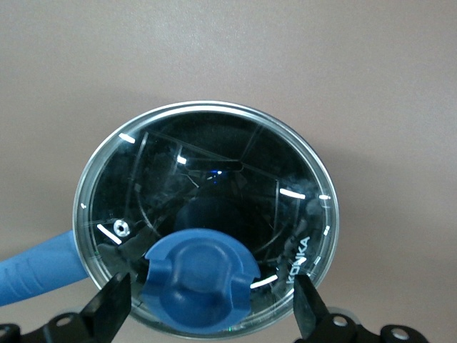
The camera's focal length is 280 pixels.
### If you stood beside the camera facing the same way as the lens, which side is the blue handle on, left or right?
left

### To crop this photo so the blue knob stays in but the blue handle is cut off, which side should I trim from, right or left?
left

